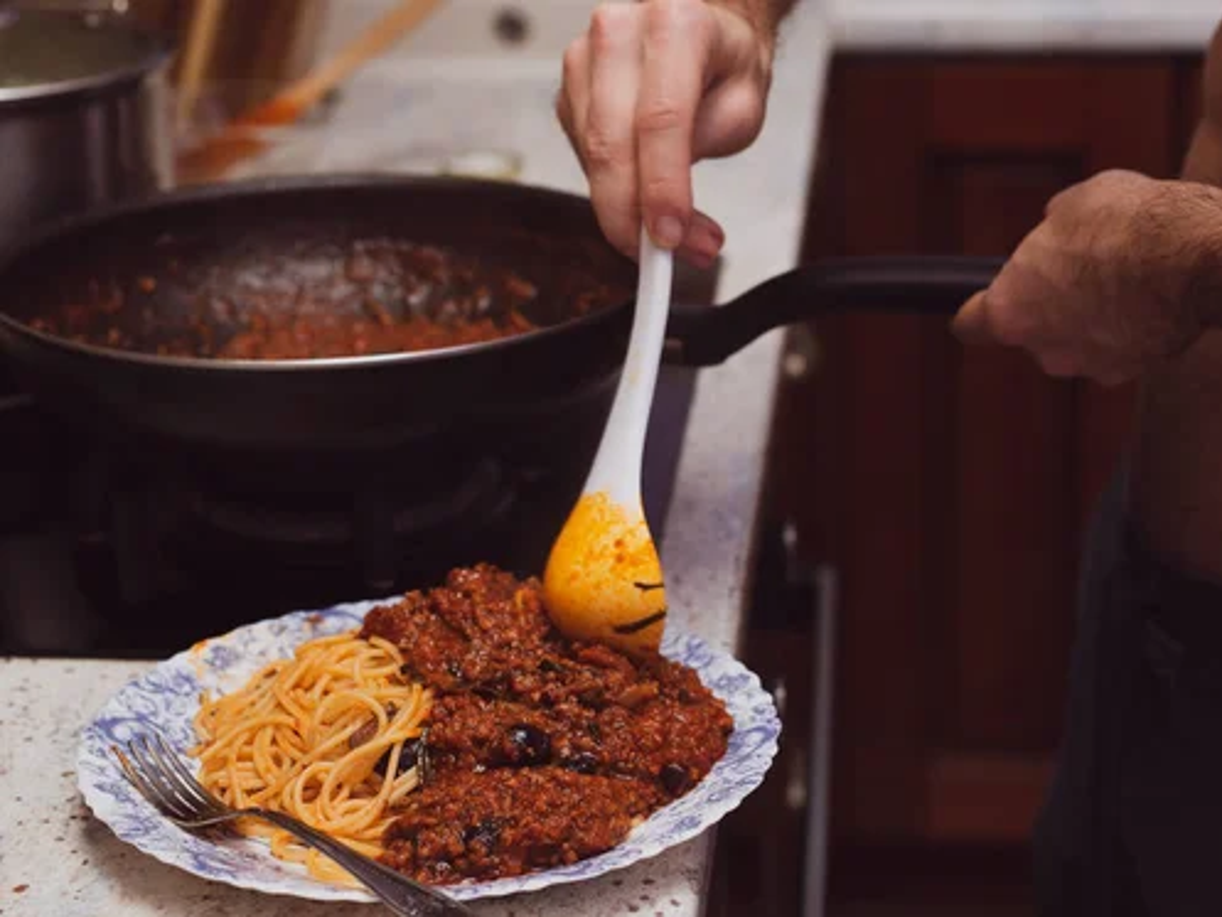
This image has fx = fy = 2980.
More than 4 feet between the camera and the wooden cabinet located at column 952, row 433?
yes

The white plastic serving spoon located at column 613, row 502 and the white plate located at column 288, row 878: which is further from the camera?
the white plastic serving spoon

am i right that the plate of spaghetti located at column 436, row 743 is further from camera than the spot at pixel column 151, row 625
no

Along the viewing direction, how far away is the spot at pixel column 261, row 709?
3.8 feet

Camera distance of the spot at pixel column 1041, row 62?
7.7 feet

